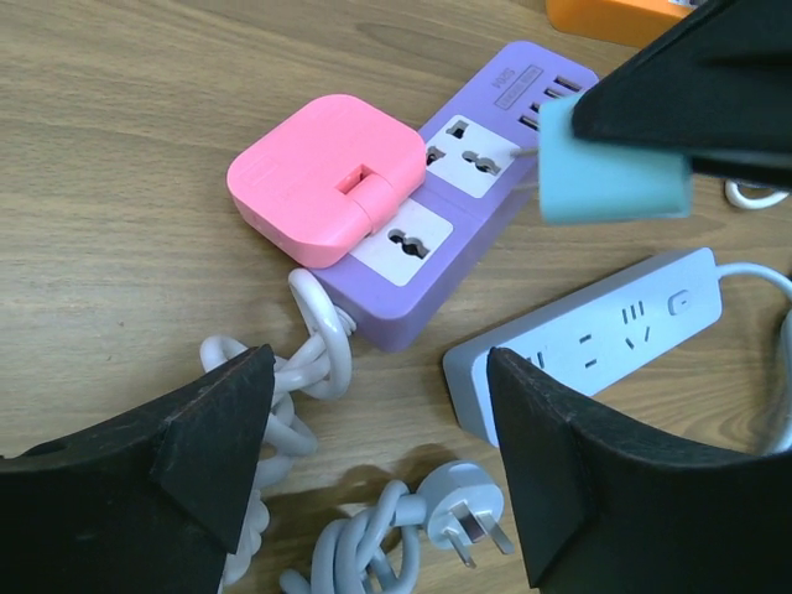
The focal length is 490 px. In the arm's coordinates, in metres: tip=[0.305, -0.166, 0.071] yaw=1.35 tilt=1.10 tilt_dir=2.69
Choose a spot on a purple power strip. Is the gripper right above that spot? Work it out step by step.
Purple power strip: at (391, 284)
Spot straight below the gripper: (353, 360)
Gap right in the image ~ 0.009 m
Gap up in the image ~ 0.027 m
Image right, in the arm's axes = (cos(yaw), sin(yaw)) = (cos(1.35), sin(1.35)) = (0.219, 0.976)
Image up, in the arm's axes = (-sin(yaw), cos(yaw)) = (-0.976, 0.219)
Move = gap right * image right + gap up * image up = 0.009 * (0.219, 0.976) + 0.027 * (-0.976, 0.219) = (-0.024, 0.015) m
Goal = tip + move = (0.305, -0.166) + (-0.024, 0.015) = (0.281, -0.151) m
Distance to move = sqrt((-0.024)**2 + 0.015**2) = 0.028 m
Lined up (within 0.02 m)? 0.028 >= 0.02, so no
